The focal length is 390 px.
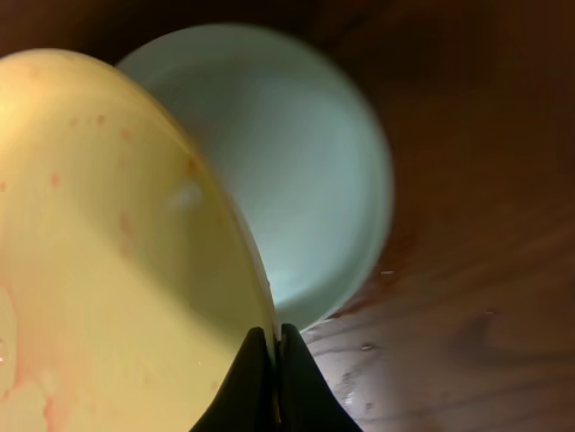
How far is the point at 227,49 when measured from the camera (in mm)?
217

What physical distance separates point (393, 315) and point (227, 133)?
155 millimetres

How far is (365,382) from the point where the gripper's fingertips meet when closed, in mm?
190

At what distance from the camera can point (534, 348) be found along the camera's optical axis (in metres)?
0.252

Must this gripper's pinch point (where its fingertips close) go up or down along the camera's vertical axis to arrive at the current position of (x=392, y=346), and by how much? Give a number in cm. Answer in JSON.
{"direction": "down", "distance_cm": 4.9}

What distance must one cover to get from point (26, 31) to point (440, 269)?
0.304 m

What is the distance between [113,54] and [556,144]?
275 mm

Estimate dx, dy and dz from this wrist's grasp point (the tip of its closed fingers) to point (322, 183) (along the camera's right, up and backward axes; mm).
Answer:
(27, 54, -140)

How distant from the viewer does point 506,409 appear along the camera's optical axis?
0.845 ft

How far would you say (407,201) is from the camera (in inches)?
9.60

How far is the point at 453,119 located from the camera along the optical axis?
0.237 m

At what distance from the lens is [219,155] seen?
234 mm

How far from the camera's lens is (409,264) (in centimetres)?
24.9

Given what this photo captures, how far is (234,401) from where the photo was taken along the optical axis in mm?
61

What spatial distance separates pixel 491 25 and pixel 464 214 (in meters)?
0.110

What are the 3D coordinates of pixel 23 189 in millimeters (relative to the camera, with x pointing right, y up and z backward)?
(-107, 11, -149)

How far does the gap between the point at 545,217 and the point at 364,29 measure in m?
0.156

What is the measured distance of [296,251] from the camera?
0.242m

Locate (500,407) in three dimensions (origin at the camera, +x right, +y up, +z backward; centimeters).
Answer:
(13.6, -12.3, -25.8)

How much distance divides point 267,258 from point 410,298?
0.307 feet

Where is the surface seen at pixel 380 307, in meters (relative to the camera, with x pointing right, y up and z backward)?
(0.059, -0.059, -0.253)

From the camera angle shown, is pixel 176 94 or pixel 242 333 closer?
pixel 242 333

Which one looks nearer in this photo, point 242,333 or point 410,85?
point 242,333

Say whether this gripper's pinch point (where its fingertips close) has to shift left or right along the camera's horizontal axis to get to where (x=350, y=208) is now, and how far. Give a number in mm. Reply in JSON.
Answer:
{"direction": "right", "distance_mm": 44}

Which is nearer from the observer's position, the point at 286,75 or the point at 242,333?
the point at 242,333
